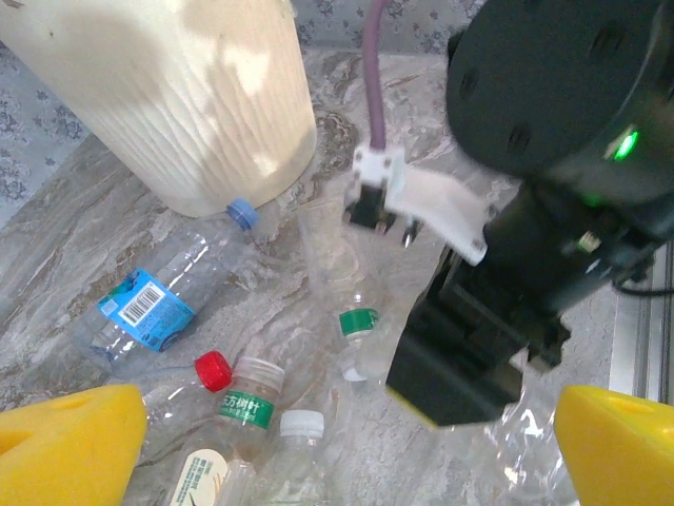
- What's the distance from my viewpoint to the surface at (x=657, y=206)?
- About 14.7 centimetres from the camera.
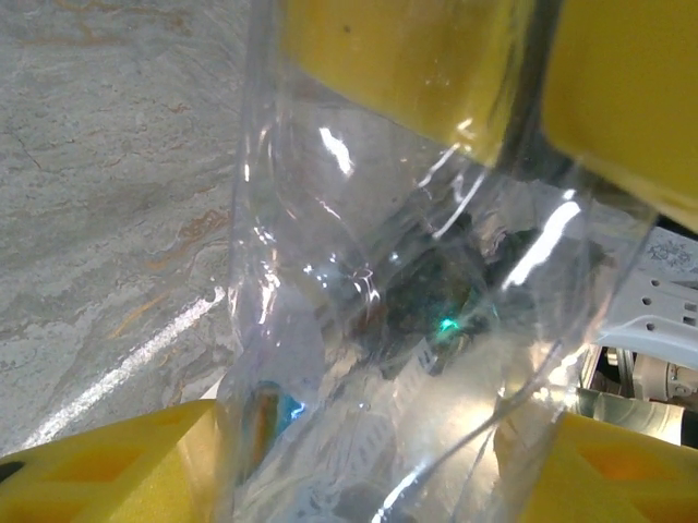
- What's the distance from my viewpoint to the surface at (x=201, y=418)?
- About 8.0 centimetres from the camera.
